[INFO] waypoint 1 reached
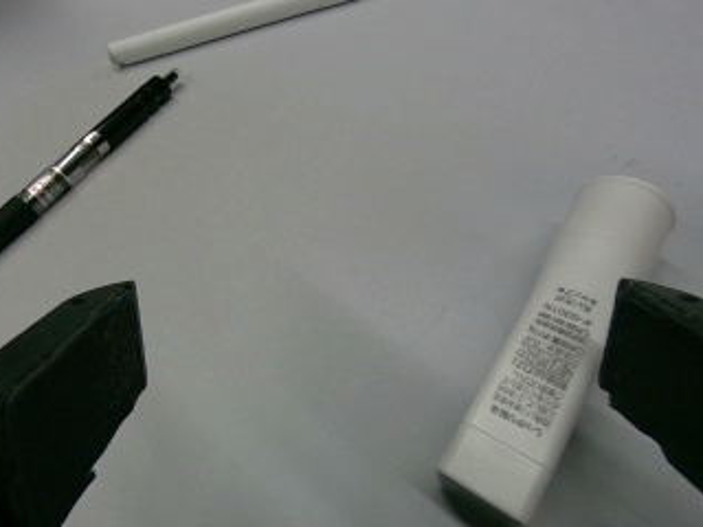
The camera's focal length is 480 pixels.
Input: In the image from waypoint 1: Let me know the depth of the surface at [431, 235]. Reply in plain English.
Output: The distance from the camera to the surface at [431, 235] is 15.5 cm.
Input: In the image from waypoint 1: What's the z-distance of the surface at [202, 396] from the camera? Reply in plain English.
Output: The distance from the camera to the surface at [202, 396] comes out to 13.6 cm.
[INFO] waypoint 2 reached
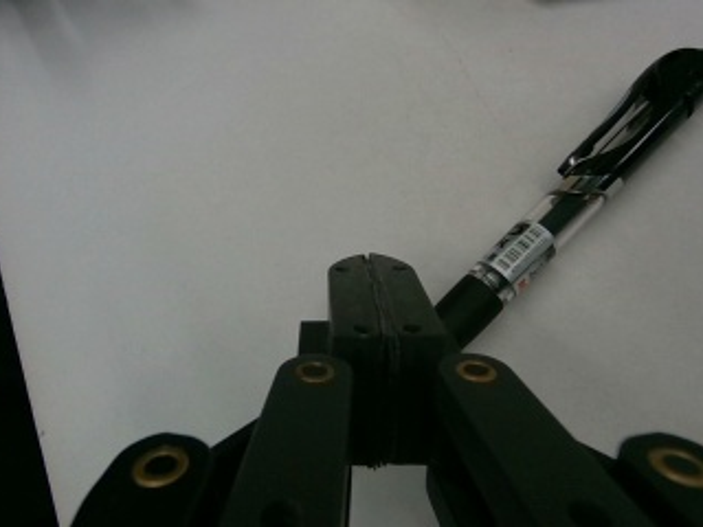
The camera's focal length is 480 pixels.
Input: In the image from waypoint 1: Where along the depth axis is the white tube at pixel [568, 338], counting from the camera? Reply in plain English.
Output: The depth of the white tube at pixel [568, 338] is 10.7 cm.
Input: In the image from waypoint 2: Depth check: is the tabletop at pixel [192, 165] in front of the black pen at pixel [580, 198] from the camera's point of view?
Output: No
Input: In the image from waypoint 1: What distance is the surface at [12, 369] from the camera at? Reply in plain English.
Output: By my estimate, the surface at [12, 369] is 5.9 cm from the camera.
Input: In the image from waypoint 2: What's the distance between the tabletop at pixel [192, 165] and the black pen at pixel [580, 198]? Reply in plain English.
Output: The black pen at pixel [580, 198] lies at a distance from the tabletop at pixel [192, 165] of about 11.9 cm.
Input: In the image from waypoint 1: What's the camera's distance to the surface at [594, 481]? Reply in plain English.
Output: The surface at [594, 481] lies at roughly 10.8 cm from the camera.
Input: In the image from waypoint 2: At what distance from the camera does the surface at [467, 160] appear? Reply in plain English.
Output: The surface at [467, 160] is at a depth of 13.8 cm.
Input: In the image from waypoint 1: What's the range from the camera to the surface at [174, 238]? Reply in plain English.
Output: The surface at [174, 238] lies at roughly 17.4 cm from the camera.
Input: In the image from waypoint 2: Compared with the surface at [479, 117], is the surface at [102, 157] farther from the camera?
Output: Yes
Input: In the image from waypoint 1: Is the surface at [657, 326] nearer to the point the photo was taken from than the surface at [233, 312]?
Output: Yes
